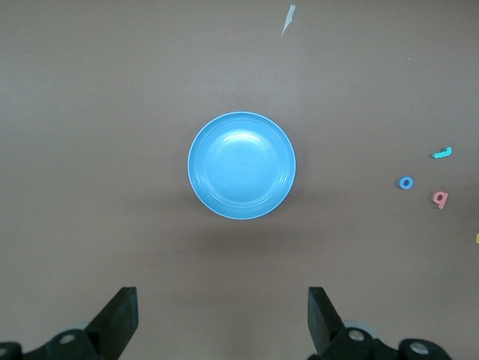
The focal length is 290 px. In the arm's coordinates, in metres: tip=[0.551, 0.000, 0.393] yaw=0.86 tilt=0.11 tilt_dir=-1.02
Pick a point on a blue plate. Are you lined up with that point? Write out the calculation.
Blue plate: pixel (242, 160)
Going straight down, the gripper lands at: (243, 175)
Error right in the image: about -0.002 m
Error up in the image: about 0.027 m
Image right, in the arm's axes = (cos(yaw), sin(yaw)) = (cos(0.86), sin(0.86)) = (0.652, 0.758)
Image up, in the arm's axes = (-sin(yaw), cos(yaw)) = (-0.758, 0.652)
Move = error right * image right + error up * image up = -0.002 * (0.652, 0.758) + 0.027 * (-0.758, 0.652) = (-0.022, 0.016) m
Goal = tip + move = (0.551, 0.000) + (-0.022, 0.016) = (0.529, 0.016) m
Distance to move = sqrt((-0.022)^2 + 0.016^2) = 0.027 m
Lined up (within 0.02 m)? 0.027 >= 0.02, so no
